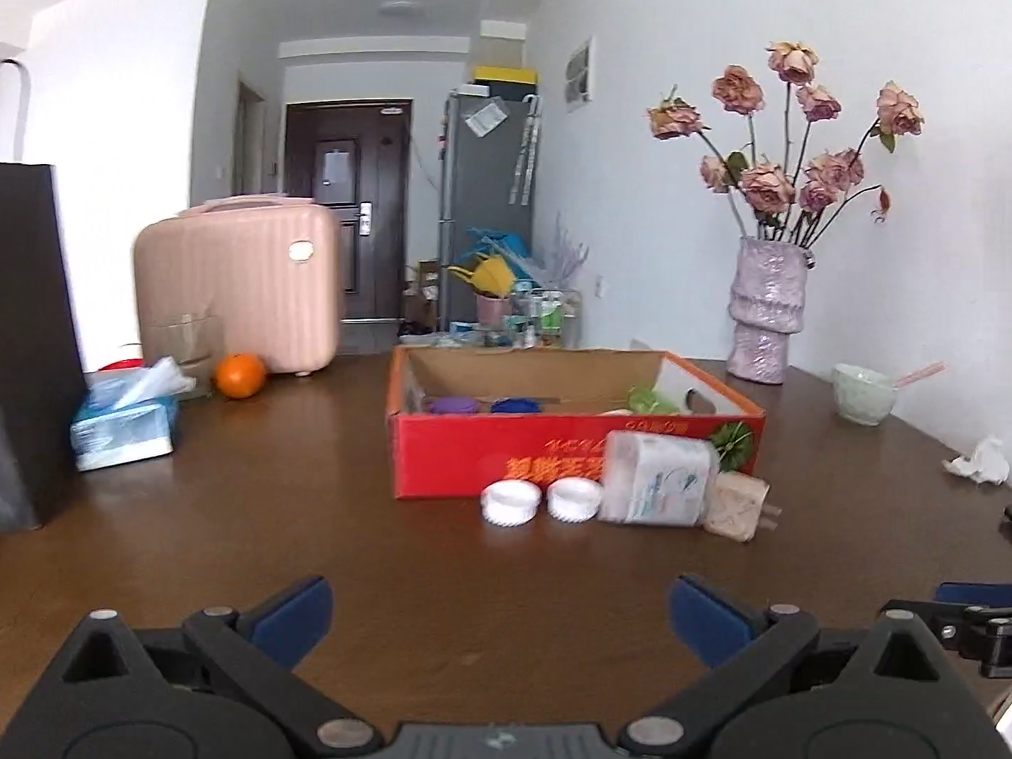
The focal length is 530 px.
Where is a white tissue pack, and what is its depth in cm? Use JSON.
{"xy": [656, 480], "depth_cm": 37.0}
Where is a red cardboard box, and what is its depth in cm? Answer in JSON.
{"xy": [478, 446], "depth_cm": 40.0}
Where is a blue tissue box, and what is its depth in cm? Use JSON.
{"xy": [127, 429], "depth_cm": 42.0}
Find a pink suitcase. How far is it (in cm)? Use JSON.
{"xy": [244, 287], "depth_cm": 61.2}
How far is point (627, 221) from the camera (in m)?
1.808
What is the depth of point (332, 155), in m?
4.082
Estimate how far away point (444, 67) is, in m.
3.869
